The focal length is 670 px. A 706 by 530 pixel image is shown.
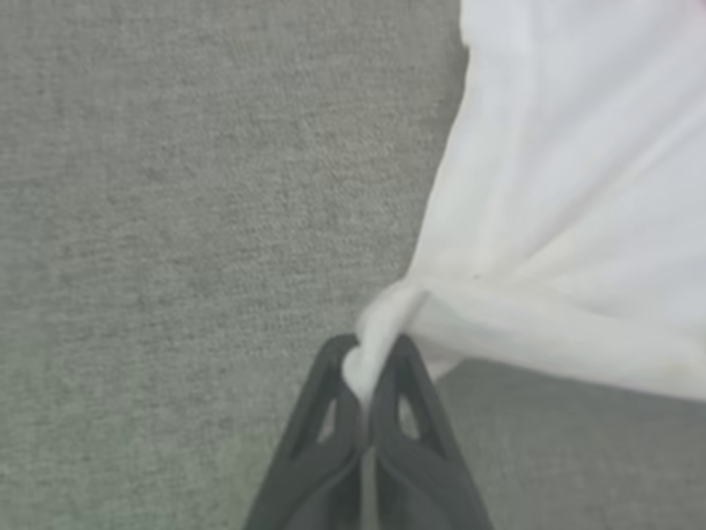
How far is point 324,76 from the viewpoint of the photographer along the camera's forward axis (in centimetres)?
16.7

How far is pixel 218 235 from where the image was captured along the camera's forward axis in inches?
5.82

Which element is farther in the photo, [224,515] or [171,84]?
[171,84]

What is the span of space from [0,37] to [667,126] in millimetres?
166

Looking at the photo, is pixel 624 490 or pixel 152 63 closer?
pixel 624 490

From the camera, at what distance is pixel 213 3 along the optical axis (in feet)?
0.584

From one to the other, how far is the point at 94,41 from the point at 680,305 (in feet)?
0.502

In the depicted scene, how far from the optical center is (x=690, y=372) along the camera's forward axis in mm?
127

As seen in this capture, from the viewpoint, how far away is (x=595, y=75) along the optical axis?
0.159 m

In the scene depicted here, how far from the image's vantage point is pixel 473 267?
13.7 centimetres

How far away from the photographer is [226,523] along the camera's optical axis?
0.407 feet

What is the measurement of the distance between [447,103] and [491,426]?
3.11 inches

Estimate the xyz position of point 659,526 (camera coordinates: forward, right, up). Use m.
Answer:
(0.125, 0.061, -0.052)

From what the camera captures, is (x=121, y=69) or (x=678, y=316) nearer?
(x=678, y=316)

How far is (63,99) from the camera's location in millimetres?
164

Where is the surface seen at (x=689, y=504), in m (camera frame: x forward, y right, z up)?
(0.126, 0.068, -0.048)

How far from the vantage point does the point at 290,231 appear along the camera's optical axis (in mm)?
148

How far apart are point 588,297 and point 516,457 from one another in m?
0.036

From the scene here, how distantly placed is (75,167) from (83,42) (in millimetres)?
38

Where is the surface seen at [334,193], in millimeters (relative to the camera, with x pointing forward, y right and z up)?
(152, -4, 16)

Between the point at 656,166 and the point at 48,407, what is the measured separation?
0.460ft
